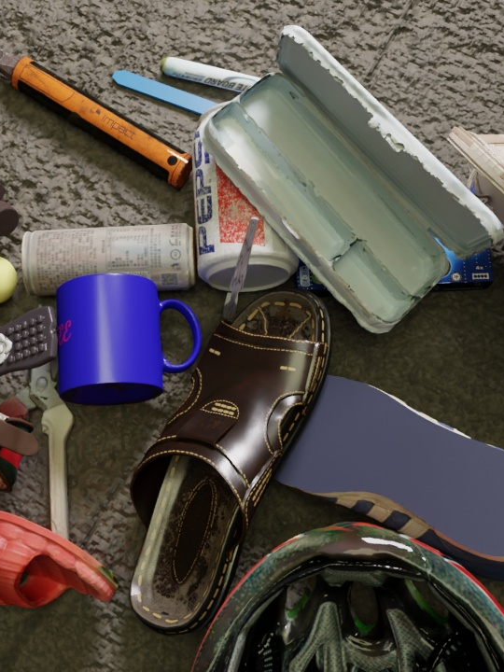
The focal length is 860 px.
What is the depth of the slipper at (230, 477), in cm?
61.3
